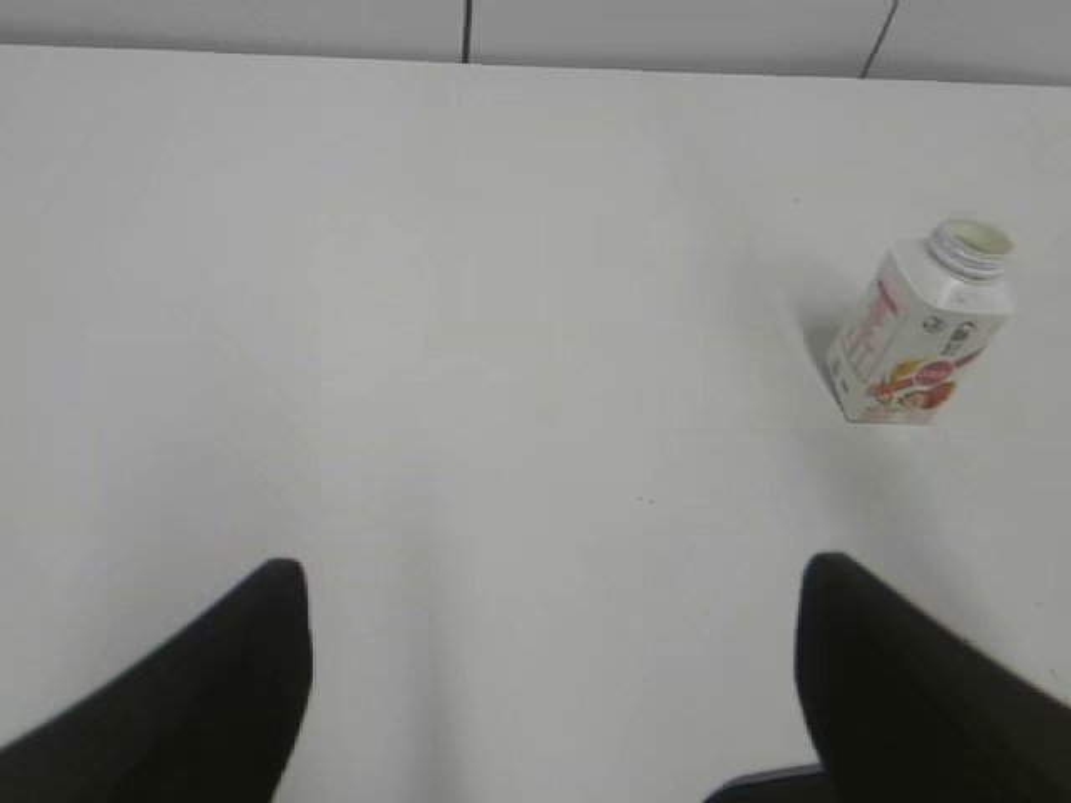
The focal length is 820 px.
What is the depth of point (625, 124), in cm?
66.6
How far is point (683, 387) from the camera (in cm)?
48.5
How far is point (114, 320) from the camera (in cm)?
45.7
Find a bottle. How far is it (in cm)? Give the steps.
Position in the image: (939, 300)
Opposite edges: (854, 420), (990, 224)
Size in pixels = √((990 - 854)² + (420 - 224)²) = 239 px
True size ≈ 12.7 cm
Depth = focal length · true size / size in pixels = 820 · 12.7 / 239 = 43.6 cm
